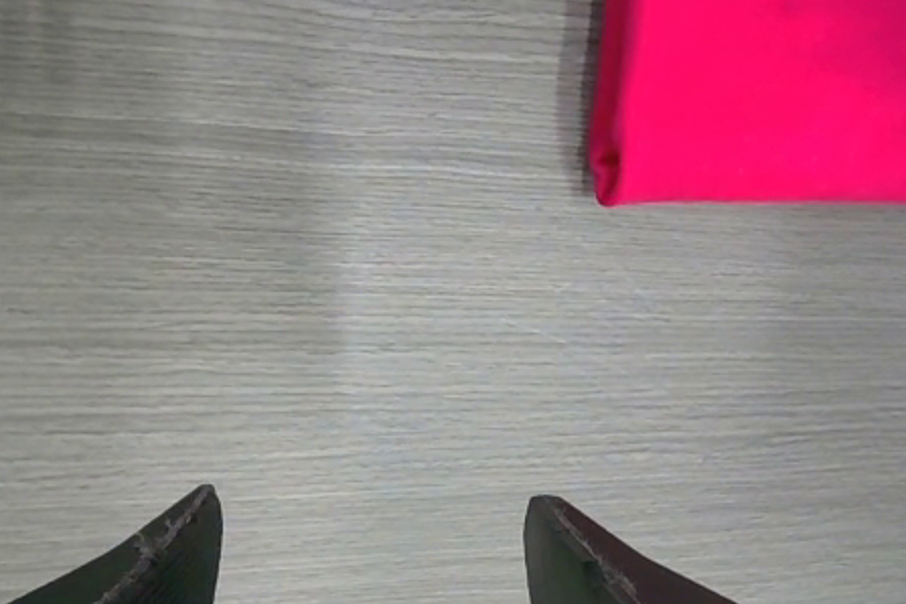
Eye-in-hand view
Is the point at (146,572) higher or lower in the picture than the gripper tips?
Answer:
lower
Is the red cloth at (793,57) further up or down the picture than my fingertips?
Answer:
up
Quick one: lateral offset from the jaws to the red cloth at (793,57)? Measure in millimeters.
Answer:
137 right
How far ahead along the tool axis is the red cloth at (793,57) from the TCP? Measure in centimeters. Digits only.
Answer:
17.5
